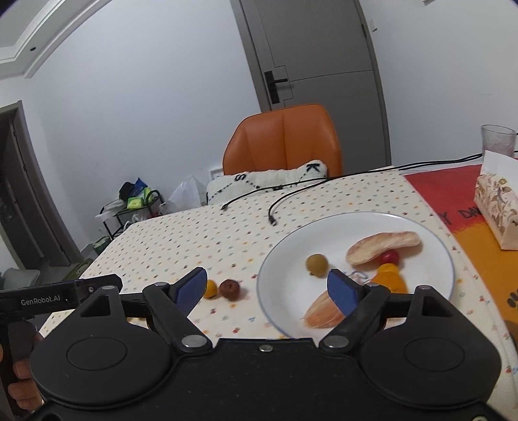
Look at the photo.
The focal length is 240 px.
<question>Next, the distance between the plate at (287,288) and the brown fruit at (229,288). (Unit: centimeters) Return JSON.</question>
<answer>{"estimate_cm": 7.0}</answer>
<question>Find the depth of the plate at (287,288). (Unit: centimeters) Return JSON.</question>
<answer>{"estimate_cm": 26.2}</answer>
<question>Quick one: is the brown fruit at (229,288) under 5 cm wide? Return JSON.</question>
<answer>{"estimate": true}</answer>
